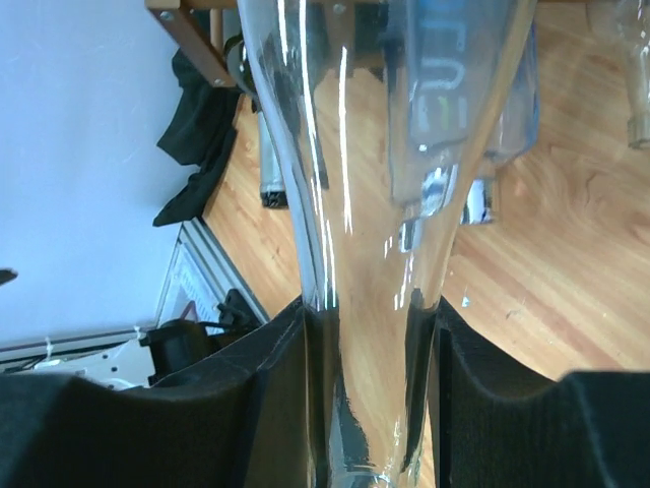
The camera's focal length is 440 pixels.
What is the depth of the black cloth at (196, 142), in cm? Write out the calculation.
True size ≈ 10.3 cm
Edges: (162, 137), (231, 149)
Size in pixels = √((231 − 162)² + (149 − 137)²) = 70 px
Distance = focal length × true size ÷ size in pixels = 440 × 10.3 ÷ 70 = 64.7 cm
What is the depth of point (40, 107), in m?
0.555
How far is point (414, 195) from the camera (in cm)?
9.6
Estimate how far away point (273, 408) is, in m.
0.080
